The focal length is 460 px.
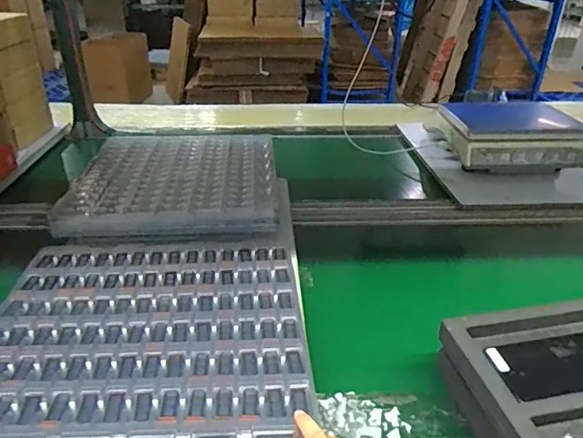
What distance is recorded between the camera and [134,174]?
0.938 metres

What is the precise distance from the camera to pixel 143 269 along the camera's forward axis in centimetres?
70.4

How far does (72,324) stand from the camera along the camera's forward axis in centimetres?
59.3

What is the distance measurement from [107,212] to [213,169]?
0.746ft

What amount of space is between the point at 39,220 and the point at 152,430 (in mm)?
656

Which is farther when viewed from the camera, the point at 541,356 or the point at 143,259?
the point at 143,259

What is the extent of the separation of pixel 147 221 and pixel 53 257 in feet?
0.518

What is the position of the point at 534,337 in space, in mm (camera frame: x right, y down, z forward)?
(285, 139, 543)

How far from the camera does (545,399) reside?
452mm

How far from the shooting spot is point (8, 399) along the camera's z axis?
1.586ft

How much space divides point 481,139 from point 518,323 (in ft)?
1.938

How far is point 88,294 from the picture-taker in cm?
64.8

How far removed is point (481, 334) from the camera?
21.25 inches

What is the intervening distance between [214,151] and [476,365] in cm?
71.2

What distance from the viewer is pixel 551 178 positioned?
1.118 meters

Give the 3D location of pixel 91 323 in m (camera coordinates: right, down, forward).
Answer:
(-0.257, 0.135, 0.596)

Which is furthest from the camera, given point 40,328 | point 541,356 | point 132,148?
point 132,148

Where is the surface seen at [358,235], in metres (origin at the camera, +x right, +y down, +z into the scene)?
(0.227, 0.055, 1.559)

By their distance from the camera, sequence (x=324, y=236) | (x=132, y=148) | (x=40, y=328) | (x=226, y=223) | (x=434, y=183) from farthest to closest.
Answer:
(x=324, y=236)
(x=434, y=183)
(x=132, y=148)
(x=226, y=223)
(x=40, y=328)

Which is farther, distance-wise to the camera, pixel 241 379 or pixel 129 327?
pixel 129 327

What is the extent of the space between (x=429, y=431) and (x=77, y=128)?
1.231 meters

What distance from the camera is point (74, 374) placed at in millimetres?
516

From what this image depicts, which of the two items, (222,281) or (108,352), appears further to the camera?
(222,281)
